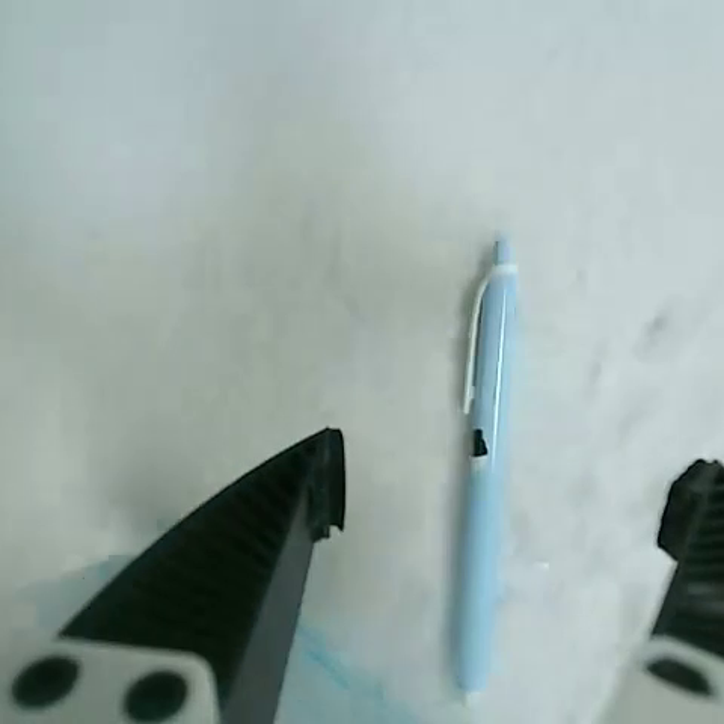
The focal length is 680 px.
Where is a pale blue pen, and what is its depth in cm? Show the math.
Pixel: (483, 500)
Endpoints: (467, 693), (498, 238)
Size in the image = √((498 − 467)² + (693 − 238)²) = 456 px
Physical size ≈ 15.9 cm
Distance = focal length × physical size ÷ size in the image = 680 × 15.9 ÷ 456 = 23.7 cm
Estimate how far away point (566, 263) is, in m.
0.25
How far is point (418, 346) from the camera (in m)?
0.26
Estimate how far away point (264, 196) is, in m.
0.29
